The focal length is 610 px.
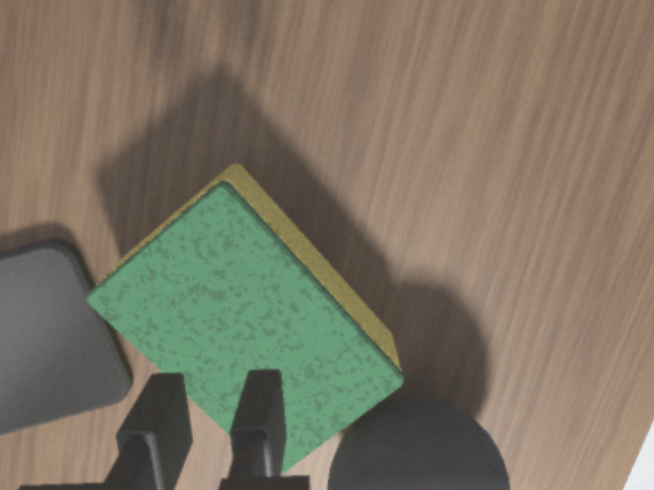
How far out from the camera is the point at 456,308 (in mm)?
239

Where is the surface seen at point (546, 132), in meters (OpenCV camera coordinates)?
(0.080, -0.041, 0.219)

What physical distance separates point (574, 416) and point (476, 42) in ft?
0.52

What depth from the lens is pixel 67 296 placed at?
227 millimetres

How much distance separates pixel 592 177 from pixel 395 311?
90 mm

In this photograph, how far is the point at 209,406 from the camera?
21.0 centimetres

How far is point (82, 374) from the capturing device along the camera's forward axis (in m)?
0.24

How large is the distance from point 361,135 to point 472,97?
0.04m

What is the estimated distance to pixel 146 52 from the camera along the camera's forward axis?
0.21m

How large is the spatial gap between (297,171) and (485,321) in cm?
9.5

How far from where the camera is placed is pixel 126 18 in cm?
20.7

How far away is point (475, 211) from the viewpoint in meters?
0.23

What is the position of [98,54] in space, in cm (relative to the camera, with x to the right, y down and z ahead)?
(-7.6, -6.4, 21.0)

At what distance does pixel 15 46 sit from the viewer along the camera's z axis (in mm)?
209
